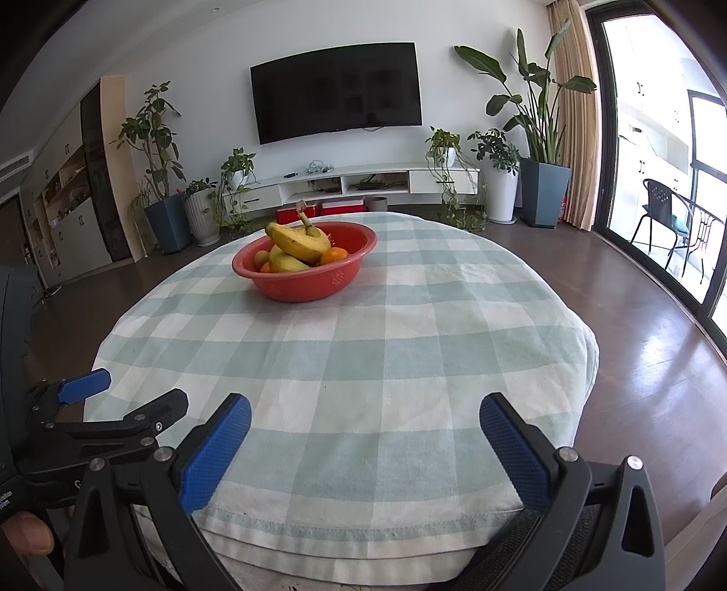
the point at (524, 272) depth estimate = 37 centimeters
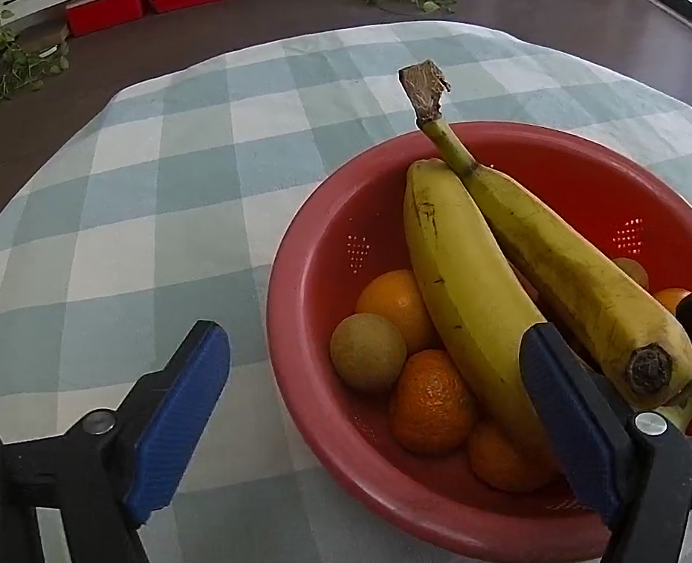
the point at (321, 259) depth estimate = 18 centimeters
